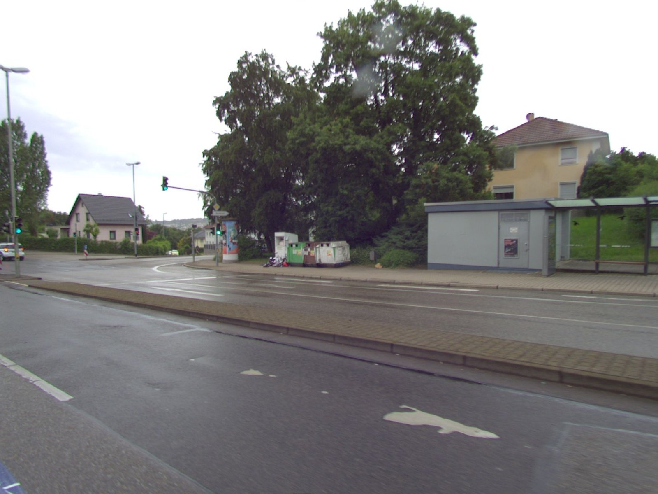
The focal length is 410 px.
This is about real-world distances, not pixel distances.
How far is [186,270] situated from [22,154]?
40.1m

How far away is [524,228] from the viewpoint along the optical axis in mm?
18869

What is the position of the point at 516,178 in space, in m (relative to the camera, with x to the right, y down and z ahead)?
(16.51, -5.88, 37.39)

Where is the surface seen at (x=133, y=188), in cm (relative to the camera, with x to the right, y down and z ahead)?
(-2213, -640, 4498)

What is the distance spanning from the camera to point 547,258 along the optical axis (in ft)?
54.4

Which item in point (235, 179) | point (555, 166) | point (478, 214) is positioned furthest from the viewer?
point (555, 166)

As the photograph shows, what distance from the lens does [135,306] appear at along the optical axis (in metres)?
10.1

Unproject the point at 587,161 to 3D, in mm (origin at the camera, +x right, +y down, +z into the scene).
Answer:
(20822, -6701, 34479)

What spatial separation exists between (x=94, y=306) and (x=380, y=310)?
7.35 meters

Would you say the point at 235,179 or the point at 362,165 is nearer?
the point at 362,165

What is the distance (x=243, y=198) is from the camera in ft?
115

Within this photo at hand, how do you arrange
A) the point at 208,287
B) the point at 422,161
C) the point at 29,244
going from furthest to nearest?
the point at 29,244 → the point at 422,161 → the point at 208,287

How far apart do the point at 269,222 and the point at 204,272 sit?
462 inches

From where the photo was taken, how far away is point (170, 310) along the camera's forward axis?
9204mm

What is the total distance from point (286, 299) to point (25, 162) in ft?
182

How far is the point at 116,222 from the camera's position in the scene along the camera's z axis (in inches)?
2595

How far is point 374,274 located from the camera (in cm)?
2034

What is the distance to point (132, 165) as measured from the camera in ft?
147

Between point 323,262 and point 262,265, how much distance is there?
18.0ft

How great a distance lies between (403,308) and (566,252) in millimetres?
14439

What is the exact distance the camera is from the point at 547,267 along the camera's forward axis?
54.5 feet

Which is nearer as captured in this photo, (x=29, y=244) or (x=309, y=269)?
(x=309, y=269)
